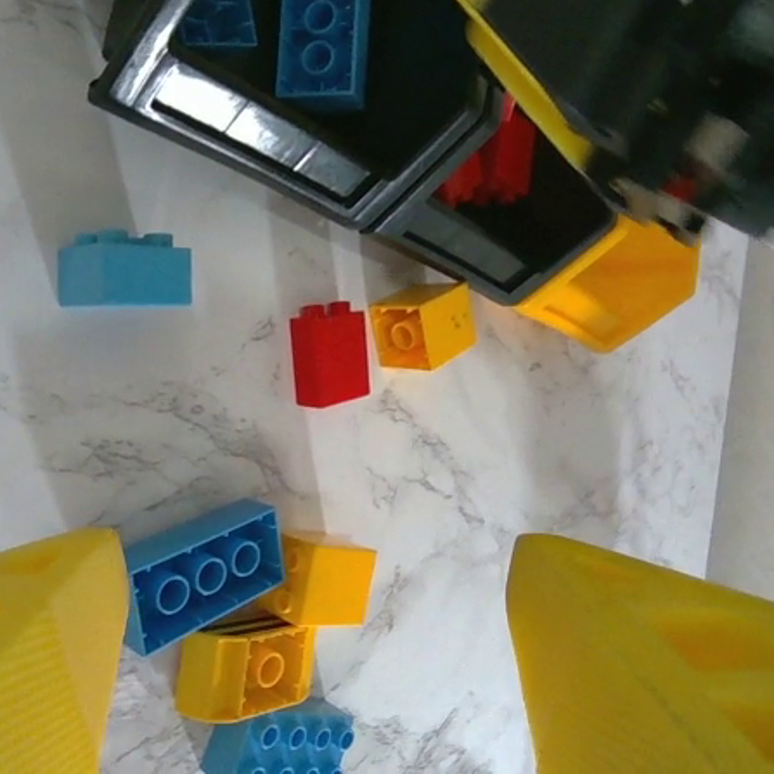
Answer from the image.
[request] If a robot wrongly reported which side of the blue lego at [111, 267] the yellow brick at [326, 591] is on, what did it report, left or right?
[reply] left
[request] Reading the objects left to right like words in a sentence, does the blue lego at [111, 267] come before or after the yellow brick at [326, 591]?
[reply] before
